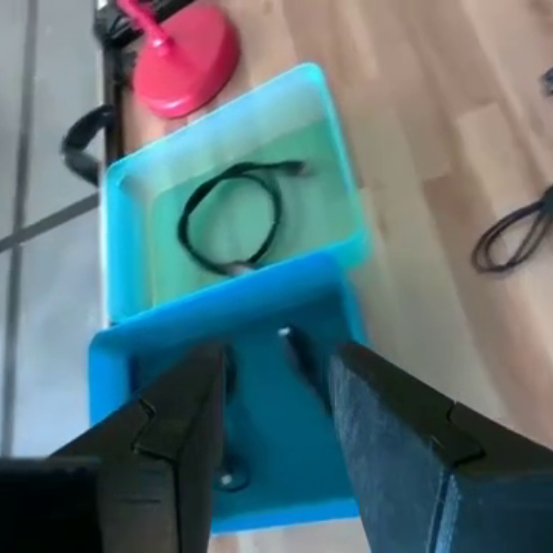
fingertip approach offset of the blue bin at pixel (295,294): 12.2 inches
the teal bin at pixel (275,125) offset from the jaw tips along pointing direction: 17.3 inches
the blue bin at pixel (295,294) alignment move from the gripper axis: Right 1.5 inches, then down 4.1 inches
